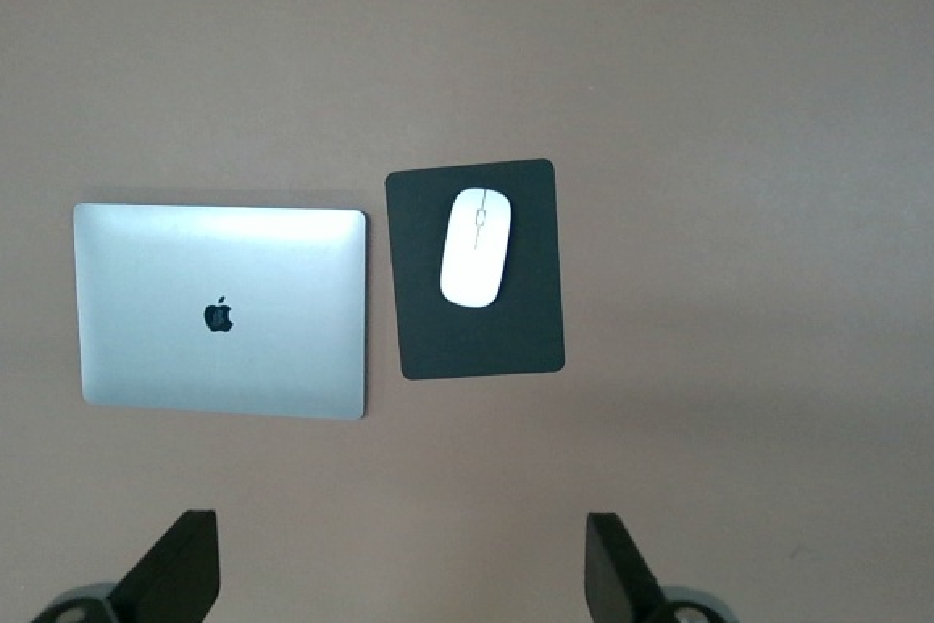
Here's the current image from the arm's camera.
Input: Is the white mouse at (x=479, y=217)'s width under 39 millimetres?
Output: no
